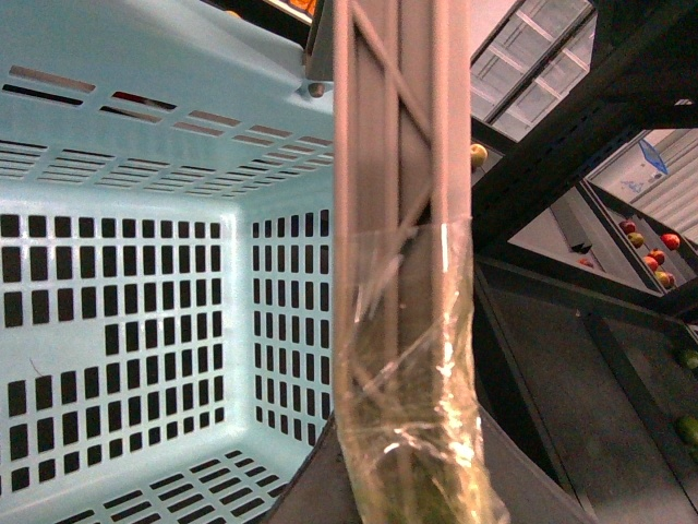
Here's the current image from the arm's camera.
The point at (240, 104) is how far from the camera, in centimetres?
That's 16.8cm.
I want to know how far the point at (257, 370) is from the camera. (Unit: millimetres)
I'd estimate 354mm.
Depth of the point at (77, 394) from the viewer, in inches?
I'd say 11.0in.
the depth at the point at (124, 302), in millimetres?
Around 302mm.
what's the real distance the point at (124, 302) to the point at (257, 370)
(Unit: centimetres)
They're about 11.4cm apart.
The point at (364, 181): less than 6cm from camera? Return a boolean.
false
